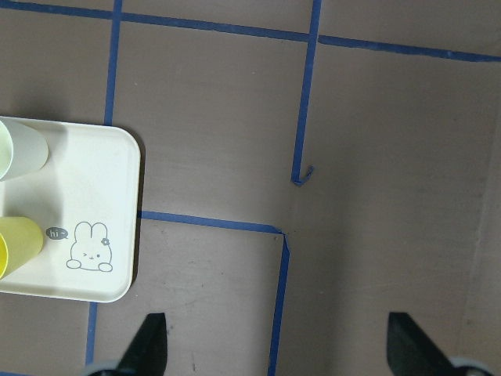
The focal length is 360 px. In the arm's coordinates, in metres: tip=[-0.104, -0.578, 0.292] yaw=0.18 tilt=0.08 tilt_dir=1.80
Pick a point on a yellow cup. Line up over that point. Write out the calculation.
Yellow cup: pixel (21, 236)
Going straight down, the gripper lands at: (265, 226)
Offset right in the picture ≈ -0.281 m
Offset up in the picture ≈ 0.000 m
Picture right, in the arm's axes = (cos(yaw), sin(yaw)) = (cos(0.18), sin(0.18)) = (0.984, 0.179)
Picture up, in the arm's axes = (-sin(yaw), cos(yaw)) = (-0.179, 0.984)
Move = offset right × picture right + offset up × picture up = -0.281 × (0.984, 0.179) + 0.000 × (-0.179, 0.984) = (-0.277, -0.050) m
New position = tip + move = (-0.104, -0.578) + (-0.277, -0.050) = (-0.381, -0.628) m
Length of the move = √((-0.277)² + (-0.050)²) = 0.281 m
Lined up before moving (within 0.02 m)? 0.281 ≥ 0.02, so no
